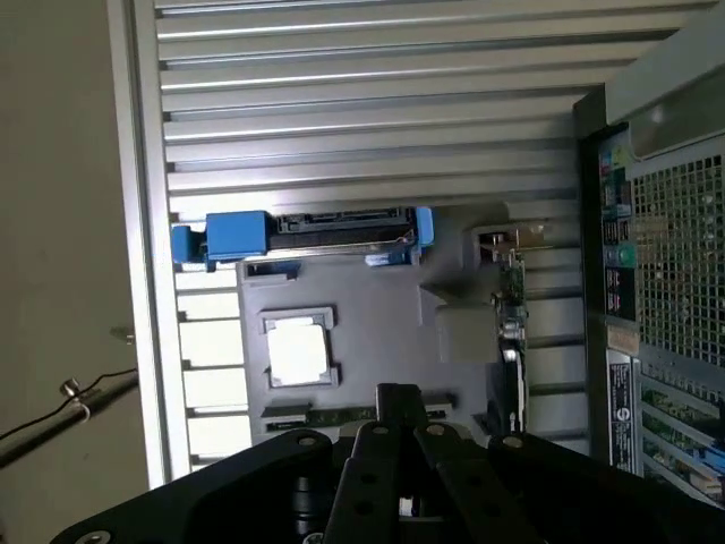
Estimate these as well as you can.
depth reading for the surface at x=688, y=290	25.2 cm.
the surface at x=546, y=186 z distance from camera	35.0 cm.
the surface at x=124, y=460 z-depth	123.8 cm.
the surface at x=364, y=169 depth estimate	35.2 cm.
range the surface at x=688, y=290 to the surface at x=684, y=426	8.8 cm.
